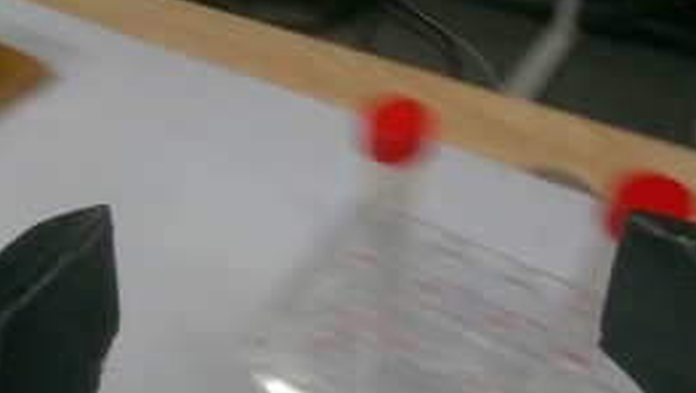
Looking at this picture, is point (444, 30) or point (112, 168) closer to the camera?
point (112, 168)

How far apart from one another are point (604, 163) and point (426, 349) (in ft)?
0.83

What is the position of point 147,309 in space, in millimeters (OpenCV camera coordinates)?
(-96, 54, 268)

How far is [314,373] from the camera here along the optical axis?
174 millimetres

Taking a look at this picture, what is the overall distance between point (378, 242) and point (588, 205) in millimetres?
171

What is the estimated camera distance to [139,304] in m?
0.27

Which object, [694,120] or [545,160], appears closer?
[545,160]

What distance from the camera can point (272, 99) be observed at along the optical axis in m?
0.39

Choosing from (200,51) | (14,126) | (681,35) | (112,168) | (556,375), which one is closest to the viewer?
(556,375)

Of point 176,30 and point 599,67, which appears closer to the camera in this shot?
point 176,30

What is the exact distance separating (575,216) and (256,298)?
0.576ft

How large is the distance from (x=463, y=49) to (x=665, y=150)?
1.29 metres

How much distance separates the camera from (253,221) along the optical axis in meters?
0.31

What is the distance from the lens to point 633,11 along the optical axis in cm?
174.1

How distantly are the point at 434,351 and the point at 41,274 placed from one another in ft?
0.45

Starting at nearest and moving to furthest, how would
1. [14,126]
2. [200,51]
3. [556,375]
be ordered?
[556,375] < [14,126] < [200,51]

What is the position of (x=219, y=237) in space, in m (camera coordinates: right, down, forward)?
(-0.068, 0.022, 0.301)

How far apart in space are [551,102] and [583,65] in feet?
0.68

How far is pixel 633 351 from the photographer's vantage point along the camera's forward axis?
8.6cm

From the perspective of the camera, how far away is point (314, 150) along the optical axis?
353 mm

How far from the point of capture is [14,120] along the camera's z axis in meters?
0.37

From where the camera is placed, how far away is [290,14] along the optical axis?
65.16 inches

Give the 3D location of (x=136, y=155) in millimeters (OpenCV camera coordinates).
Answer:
(-130, -25, 346)
